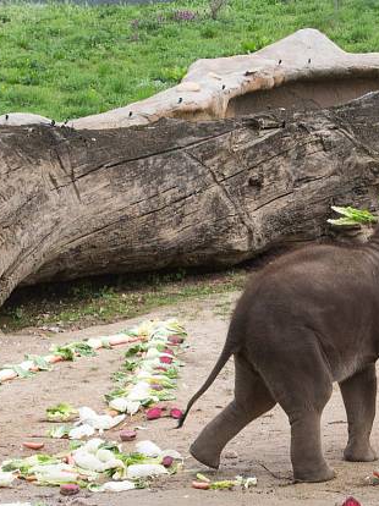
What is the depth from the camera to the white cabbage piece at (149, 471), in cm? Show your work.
Edge pixels: (123, 475), (168, 471)
Actual size parallel to the image plane ≈ 26.5 cm
Size in the image = √((168 − 123)² + (475 − 471)²) = 45 px
Focal length ≈ 2720 px
Distance from the camera = focal length × actual size ÷ size in the image = 2720 × 26.5 ÷ 45 = 1601.8 cm
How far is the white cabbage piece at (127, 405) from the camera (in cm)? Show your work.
Edge pixels: (108, 403), (140, 408)
Actual size parallel to the image plane ≈ 23.0 cm
Size in the image = √((140 − 108)² + (408 − 403)²) = 32 px
Distance from the camera = focal length × actual size ÷ size in the image = 2720 × 23.0 ÷ 32 = 1955.0 cm
